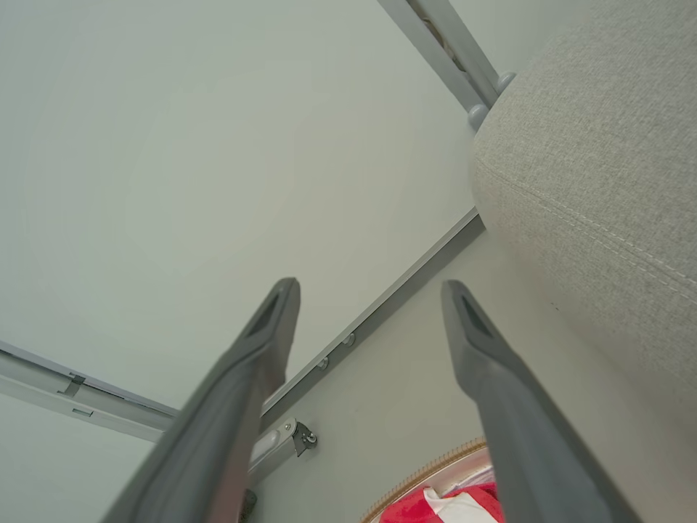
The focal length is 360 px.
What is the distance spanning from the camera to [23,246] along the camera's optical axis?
2.159ft

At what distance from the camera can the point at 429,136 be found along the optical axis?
0.669 metres

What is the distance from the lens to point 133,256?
70.8 centimetres

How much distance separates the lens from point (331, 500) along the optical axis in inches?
26.43

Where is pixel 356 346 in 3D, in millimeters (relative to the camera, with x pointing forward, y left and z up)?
(898, -21, -214)

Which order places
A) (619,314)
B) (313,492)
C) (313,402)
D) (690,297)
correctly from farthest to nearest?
(313,402) → (313,492) → (619,314) → (690,297)

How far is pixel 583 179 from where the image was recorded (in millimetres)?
239

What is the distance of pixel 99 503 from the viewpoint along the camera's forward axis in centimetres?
63.6

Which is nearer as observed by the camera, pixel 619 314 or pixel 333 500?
pixel 619 314

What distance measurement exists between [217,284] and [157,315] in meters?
0.152

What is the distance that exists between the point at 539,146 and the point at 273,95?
46.2 centimetres

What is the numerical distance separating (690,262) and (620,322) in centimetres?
6.1

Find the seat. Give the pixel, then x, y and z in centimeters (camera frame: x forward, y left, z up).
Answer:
[655, 182], at (19.3, -16.8, 4.3)

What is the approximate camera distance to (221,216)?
69.9 centimetres

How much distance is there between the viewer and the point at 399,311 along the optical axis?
32.96 inches

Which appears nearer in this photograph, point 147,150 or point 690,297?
point 690,297

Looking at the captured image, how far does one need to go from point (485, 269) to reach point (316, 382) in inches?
20.78

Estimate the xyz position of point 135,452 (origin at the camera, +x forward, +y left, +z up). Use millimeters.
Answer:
(742, 451, -404)

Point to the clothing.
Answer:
[459,508]
